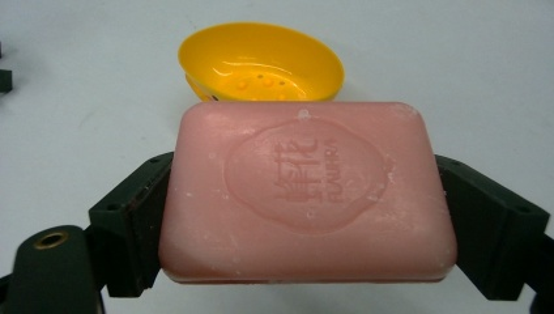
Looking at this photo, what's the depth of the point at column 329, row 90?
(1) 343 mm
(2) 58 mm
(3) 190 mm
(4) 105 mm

3

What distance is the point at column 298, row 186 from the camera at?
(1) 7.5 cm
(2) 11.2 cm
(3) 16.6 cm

1

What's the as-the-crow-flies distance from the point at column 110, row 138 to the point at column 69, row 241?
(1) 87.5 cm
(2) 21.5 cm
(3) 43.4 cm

2

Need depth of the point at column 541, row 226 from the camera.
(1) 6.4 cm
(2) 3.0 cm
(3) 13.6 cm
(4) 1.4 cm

1

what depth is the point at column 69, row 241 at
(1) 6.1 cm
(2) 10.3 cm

1

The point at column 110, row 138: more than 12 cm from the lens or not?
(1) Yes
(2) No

1

